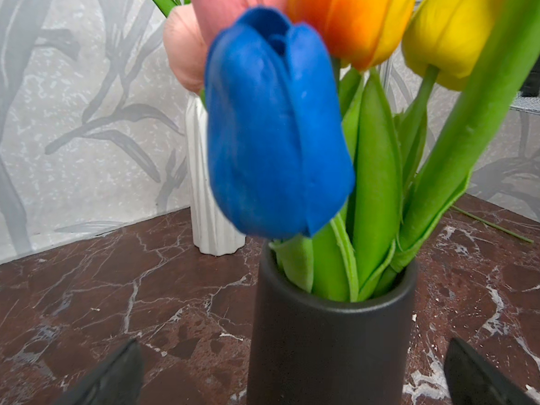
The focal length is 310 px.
<question>In the photo, is the yellow tulip @ x=458, y=11 right or left of the blue tulip @ x=281, y=168?</question>
<answer>right</answer>
<question>which direction in depth does the blue tulip @ x=281, y=168 travel to get to the black vase: farther from the camera or closer to it?</question>
<answer>farther</answer>
<question>To keep away from the black vase, should the gripper head left or head right?</question>
<answer>left</answer>
<question>For the blue tulip @ x=281, y=168 to reach the black vase, which vertical direction in the image does it need to move?</question>
<answer>down</answer>
